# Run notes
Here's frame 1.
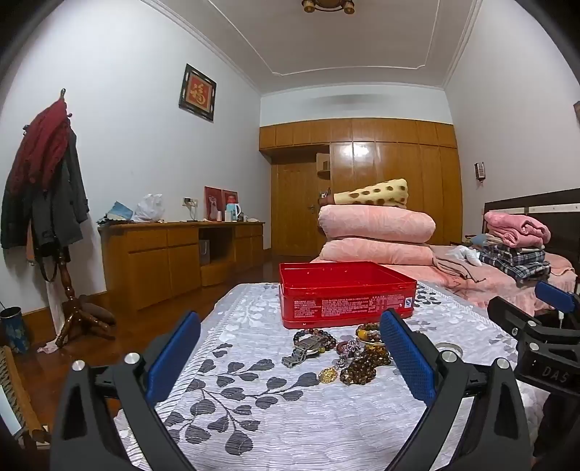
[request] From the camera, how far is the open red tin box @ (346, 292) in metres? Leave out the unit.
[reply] 0.34
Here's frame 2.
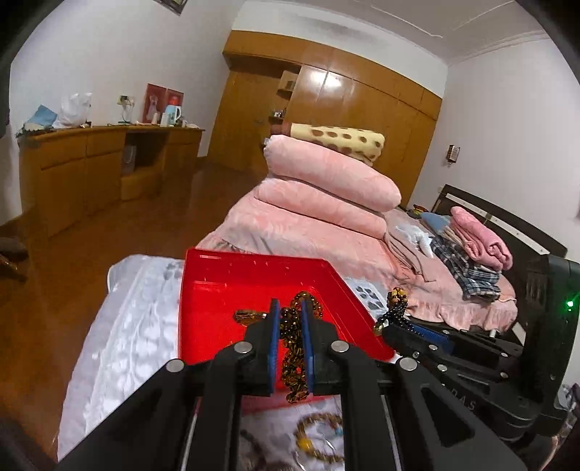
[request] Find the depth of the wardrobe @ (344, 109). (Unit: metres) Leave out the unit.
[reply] 2.72
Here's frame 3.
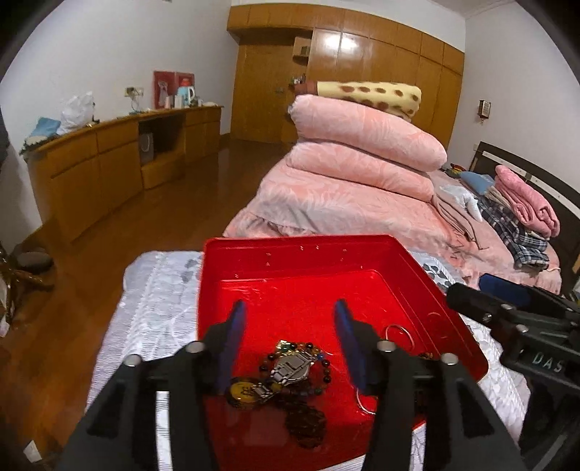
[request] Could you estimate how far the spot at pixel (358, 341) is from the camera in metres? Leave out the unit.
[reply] 0.08
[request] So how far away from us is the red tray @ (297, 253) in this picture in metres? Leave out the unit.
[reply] 0.27
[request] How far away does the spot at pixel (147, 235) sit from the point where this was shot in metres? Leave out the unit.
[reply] 1.08
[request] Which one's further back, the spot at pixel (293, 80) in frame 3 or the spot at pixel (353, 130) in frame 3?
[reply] spot at pixel (293, 80) in frame 3
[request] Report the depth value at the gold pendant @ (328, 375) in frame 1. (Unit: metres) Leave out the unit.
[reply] 0.22
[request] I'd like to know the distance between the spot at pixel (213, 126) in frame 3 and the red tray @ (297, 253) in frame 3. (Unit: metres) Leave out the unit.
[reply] 2.49
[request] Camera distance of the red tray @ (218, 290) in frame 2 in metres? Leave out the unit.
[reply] 0.35
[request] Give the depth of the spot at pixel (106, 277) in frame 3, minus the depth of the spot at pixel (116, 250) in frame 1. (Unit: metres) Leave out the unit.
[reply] -0.45
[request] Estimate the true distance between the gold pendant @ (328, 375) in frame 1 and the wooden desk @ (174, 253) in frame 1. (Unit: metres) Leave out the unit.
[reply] 1.70
